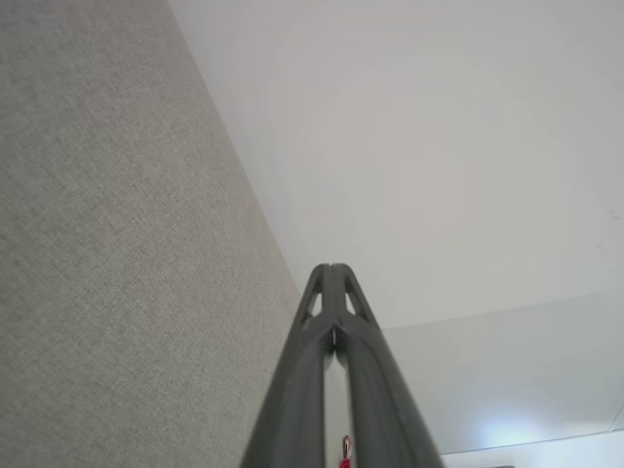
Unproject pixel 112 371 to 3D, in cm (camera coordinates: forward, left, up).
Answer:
(17.0, 10.3, -7.1)

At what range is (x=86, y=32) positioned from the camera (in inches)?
7.69

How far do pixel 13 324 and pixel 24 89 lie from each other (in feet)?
0.359

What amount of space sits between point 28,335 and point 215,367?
5.20 inches

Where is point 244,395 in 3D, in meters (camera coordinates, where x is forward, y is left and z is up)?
(0.275, 0.057, -0.136)

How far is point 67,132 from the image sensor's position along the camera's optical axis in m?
0.170

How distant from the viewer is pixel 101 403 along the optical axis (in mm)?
162

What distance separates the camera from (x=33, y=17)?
16.2cm

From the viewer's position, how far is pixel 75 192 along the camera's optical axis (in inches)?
6.63

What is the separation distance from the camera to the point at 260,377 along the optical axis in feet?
1.008

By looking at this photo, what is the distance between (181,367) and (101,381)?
55mm

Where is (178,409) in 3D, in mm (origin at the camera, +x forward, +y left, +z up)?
(206, 84, -110)

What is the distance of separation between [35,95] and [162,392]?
0.575ft

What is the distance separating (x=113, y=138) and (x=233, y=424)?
0.222 m

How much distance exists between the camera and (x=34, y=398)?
13.6cm

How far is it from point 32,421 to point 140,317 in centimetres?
6.7

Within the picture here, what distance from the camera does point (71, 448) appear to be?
0.146m

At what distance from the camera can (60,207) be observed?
0.160 meters
